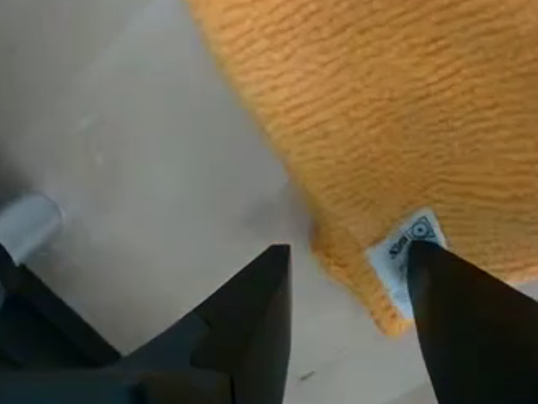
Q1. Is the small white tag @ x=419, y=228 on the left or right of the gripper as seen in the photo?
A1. right

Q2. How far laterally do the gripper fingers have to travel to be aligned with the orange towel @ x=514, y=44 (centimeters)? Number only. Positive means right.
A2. 2.6

